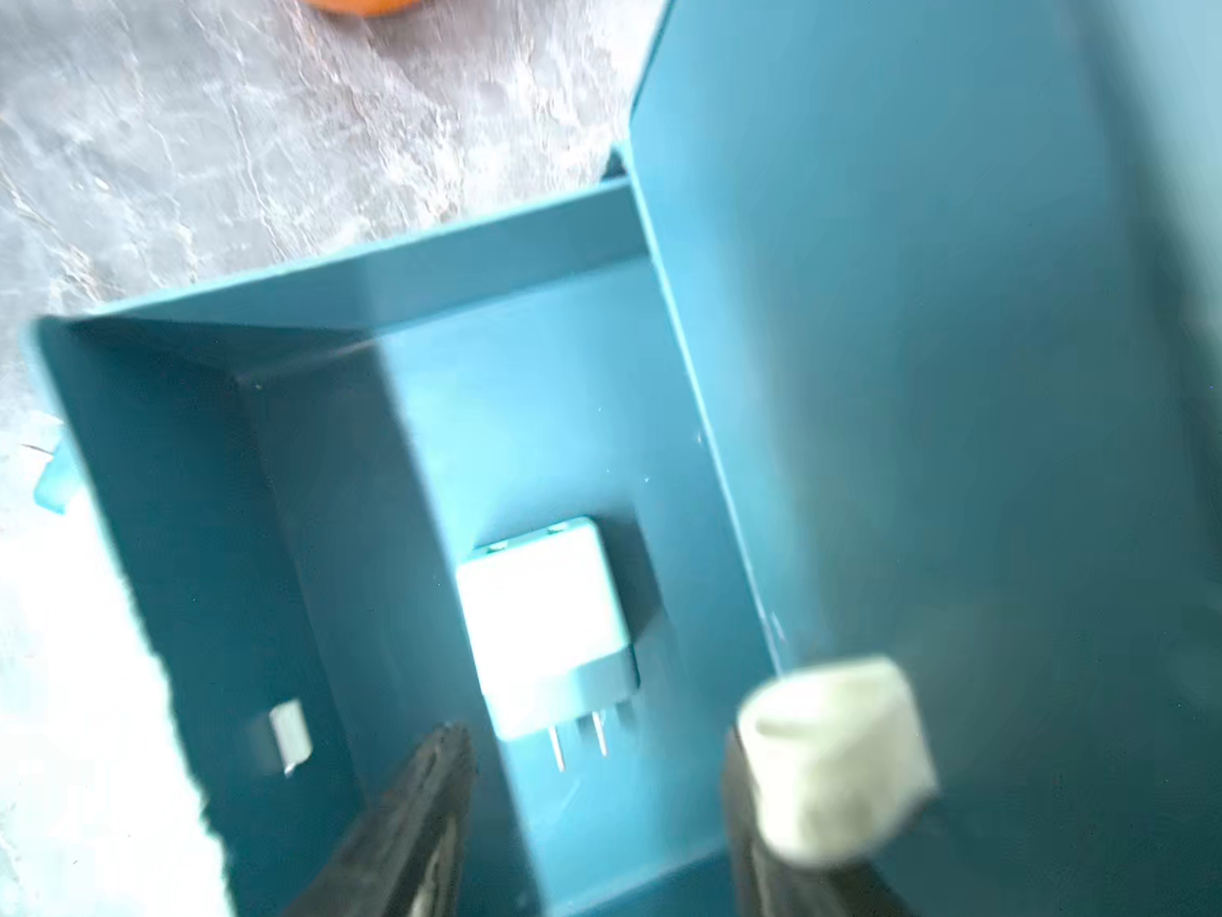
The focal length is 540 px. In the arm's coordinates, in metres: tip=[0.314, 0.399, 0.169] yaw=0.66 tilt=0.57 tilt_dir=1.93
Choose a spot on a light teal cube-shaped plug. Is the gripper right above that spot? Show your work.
Light teal cube-shaped plug: pixel (546, 620)
Where the gripper would land: (565, 660)
Offset right in the picture ≈ -0.005 m
Offset up in the picture ≈ 0.010 m
Picture right, in the arm's axes = (cos(yaw), sin(yaw)) = (cos(0.66), sin(0.66)) = (0.790, 0.613)
Picture up, in the arm's axes = (-sin(yaw), cos(yaw)) = (-0.613, 0.790)
Move = offset right · picture right + offset up · picture up = -0.005 · (0.790, 0.613) + 0.010 · (-0.613, 0.790) = (-0.010, 0.005) m
Goal = tip + move = (0.314, 0.399) + (-0.010, 0.005) = (0.304, 0.404) m
Distance to move = √((-0.010)² + 0.005²) = 0.011 m
Lined up (within 0.02 m)? 0.011 < 0.02, so yes
